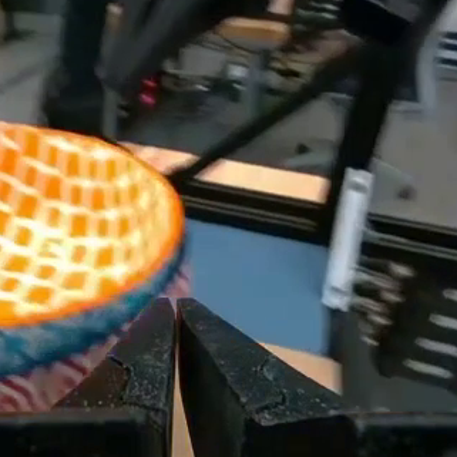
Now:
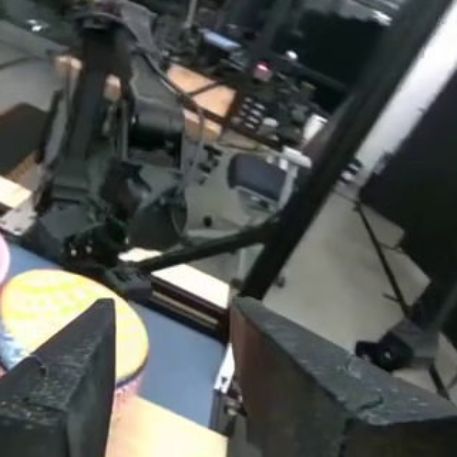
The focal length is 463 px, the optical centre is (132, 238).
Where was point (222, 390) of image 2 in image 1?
[333, 304]
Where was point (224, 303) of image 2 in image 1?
[317, 197]
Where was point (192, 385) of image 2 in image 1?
[288, 302]
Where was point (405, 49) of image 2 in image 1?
out of view
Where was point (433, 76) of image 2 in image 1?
out of view
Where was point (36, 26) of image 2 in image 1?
hidden
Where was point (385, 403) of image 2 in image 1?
on the gripper
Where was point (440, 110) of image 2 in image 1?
out of view
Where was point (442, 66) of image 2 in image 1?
out of view
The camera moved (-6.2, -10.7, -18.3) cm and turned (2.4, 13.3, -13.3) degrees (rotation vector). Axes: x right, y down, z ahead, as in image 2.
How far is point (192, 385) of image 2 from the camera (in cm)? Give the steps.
Match in image 1: (288, 302)
Lens distortion: small
Corrected for the turn = (288, 302) rotated by (-2.4, -13.3, 13.3) degrees = (157, 339)
Shift in y = 339 - 385 = -46 px
Pixels from centre = 339 - 238 = 101 px
Depth = (focal length * move down - pixels from centre * move ahead) / shift = (463 * (-10.7) - 101 * (-18.3)) / (-46) = (-4954.1 - (-1848.3)) / (-46) = -3105.8 / (-46) = 67.5 cm
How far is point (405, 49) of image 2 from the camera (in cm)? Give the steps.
Match in image 1: out of view, so can't triangulate
Depth: about 60.3 cm
